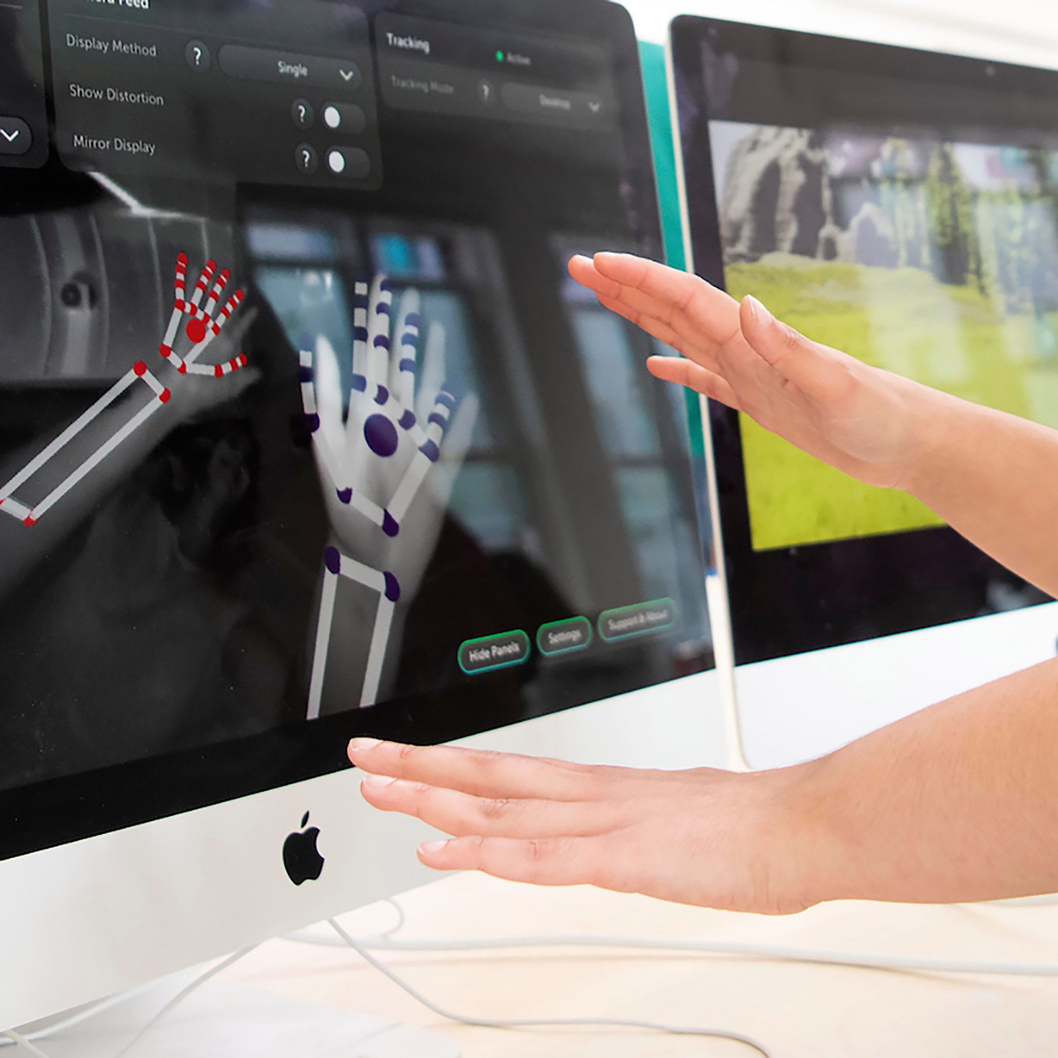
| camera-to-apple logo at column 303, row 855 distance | 75.6 cm |
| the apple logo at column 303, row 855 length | 3.6 cm |
